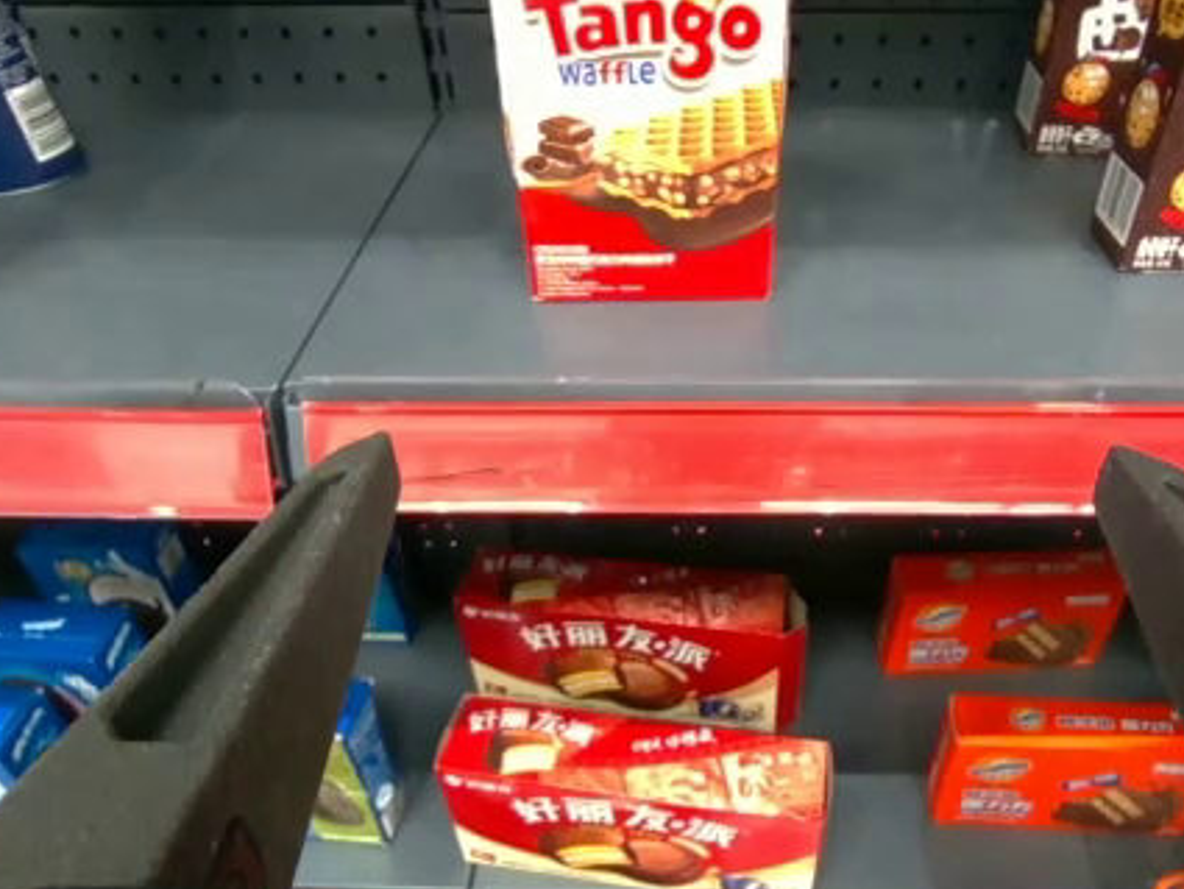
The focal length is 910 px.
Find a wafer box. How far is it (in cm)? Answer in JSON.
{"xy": [647, 140], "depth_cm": 32.2}
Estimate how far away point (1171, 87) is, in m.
0.335
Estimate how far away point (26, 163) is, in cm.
44.5
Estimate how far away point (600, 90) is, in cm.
31.2
